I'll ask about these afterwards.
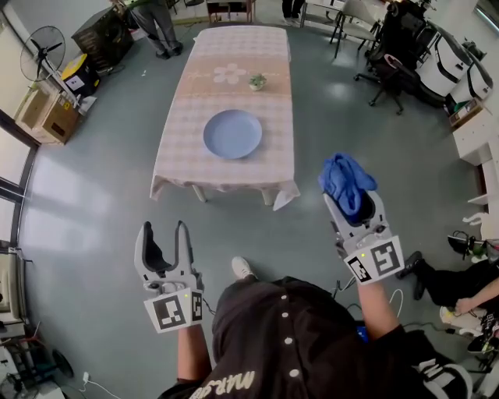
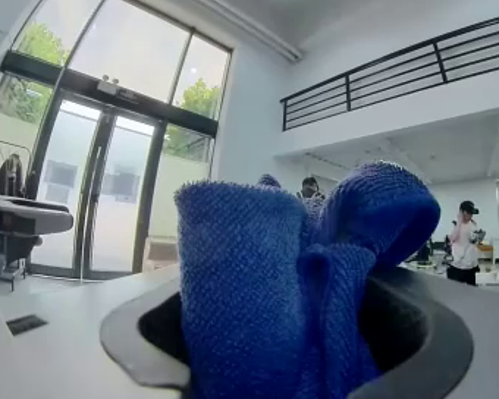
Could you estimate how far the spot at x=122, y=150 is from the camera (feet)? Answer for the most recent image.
10.1 feet
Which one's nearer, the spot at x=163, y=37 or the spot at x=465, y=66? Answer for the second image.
the spot at x=465, y=66
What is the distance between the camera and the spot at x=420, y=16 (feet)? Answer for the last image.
6.7 feet
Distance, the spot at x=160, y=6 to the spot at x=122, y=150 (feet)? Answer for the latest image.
8.7 feet
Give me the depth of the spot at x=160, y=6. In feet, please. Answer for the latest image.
9.7 feet
